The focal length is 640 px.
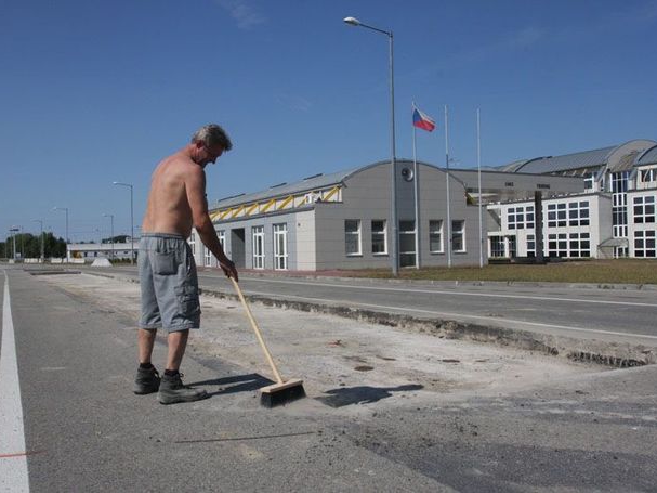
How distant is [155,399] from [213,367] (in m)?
1.35

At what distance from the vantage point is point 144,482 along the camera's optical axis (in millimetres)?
3331

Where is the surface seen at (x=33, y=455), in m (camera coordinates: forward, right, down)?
(3.77, -1.76, 1.24)

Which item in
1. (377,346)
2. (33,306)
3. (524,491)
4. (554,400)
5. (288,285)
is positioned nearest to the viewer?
(524,491)

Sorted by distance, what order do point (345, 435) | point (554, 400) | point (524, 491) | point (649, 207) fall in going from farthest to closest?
point (649, 207) → point (554, 400) → point (345, 435) → point (524, 491)

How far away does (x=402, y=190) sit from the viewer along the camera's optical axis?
39467mm

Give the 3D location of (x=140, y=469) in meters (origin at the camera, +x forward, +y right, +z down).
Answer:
(3.52, -1.04, 1.23)

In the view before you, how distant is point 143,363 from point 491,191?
1661 inches

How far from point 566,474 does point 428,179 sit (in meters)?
37.8

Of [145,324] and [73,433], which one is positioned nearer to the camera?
[73,433]

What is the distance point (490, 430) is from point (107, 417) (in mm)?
2671

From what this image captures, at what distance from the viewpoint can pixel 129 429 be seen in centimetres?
426

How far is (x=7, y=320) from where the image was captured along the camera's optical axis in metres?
12.2

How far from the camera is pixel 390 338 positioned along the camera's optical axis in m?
8.83

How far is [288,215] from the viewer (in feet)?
132

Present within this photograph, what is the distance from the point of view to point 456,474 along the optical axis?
136 inches

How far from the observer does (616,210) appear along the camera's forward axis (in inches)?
2149

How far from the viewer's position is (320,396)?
509 cm

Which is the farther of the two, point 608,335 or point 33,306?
point 33,306

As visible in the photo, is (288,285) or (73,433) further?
(288,285)

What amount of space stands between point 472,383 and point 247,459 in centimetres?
293

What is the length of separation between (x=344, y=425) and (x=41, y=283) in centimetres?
2844

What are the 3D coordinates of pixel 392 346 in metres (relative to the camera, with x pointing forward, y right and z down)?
(8.13, 0.81, 1.26)
